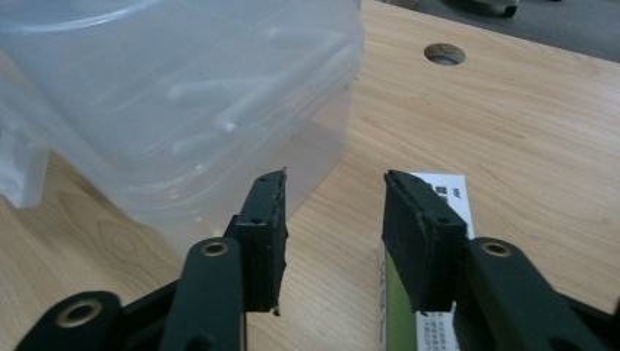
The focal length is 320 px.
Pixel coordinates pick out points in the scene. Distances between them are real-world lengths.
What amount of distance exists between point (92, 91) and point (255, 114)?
7.0 centimetres

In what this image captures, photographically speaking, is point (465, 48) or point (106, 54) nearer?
point (106, 54)

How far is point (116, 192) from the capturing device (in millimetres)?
143

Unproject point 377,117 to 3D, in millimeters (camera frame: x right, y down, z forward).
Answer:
(70, -58, 322)

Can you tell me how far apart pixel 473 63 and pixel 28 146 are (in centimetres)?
42.3

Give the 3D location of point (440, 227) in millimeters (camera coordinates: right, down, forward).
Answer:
(30, 12, 71)

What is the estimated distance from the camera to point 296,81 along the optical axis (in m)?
0.175

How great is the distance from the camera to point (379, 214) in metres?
0.252

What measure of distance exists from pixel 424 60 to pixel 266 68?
0.948ft

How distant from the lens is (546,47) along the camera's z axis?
39.2 cm

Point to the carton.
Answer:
(440, 192)

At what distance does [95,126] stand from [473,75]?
37.4 centimetres

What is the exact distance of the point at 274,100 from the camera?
167 mm

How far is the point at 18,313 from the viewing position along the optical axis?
0.698 feet

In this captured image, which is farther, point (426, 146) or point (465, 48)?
point (465, 48)

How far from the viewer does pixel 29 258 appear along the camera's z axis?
23.7cm

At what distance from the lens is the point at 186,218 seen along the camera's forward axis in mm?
149

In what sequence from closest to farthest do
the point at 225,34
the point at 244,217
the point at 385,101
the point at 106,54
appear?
the point at 244,217, the point at 106,54, the point at 225,34, the point at 385,101
